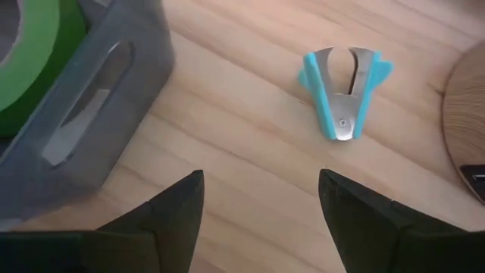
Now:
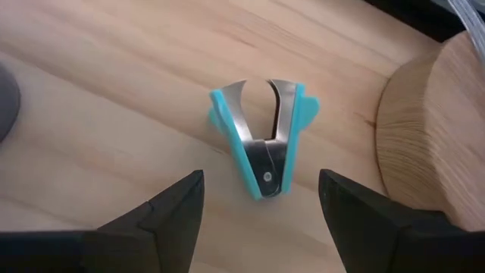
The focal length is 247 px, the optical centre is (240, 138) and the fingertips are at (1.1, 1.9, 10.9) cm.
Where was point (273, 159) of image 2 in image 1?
[348, 110]
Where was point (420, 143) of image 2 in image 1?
out of view
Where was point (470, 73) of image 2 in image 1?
out of view
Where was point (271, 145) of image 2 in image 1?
[348, 99]
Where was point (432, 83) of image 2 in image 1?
out of view
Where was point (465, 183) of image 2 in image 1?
out of view
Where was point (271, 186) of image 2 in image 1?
[345, 130]
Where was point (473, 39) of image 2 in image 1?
out of view
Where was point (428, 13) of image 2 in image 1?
out of view
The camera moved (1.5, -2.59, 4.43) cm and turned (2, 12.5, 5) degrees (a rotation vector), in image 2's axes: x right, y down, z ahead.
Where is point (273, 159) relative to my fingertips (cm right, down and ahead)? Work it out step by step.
Match in image 1: (348, 110)
Lens distortion: small
With the camera's turn undone = (348, 110) rotated by (-2, -12.5, -5) degrees = (286, 114)
Parallax in y = 114 - 159 = -45 px
Pixels from centre = 114 - 138 = -24 px
Depth = (focal length * move down - pixels from centre * move ahead) / parallax = (247 * (-2.59) - (-24) * 4.43) / (-45) = (-639.73 - (-106.32)) / (-45) = -533.41 / (-45) = 11.9 cm
Right of the camera = (x - centre x) * depth / focal length = (273 - 240) * 11.9 / 247 = 1.6 cm
Down from the camera = (y - centre y) * depth / focal length = (159 - 138) * 11.9 / 247 = 1.0 cm
From the fingertips = (right, down, depth) - fingertips = (1.6, 1.0, 11.9) - (1.1, 1.9, 10.9) = (0.5, -0.9, 1.0) cm
Between the fingers? maybe
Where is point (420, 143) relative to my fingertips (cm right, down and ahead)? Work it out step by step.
Match in image 1: out of view, so can't triangulate
Depth ≈ 12.0 cm
Right of the camera ≈ 8.9 cm
Down from the camera ≈ 0.3 cm
From the fingertips = (right, down, depth) - fingertips = (8.9, 0.3, 12.0) - (1.1, 1.9, 10.9) = (7.8, -1.6, 1.1) cm
Between the fingers? no
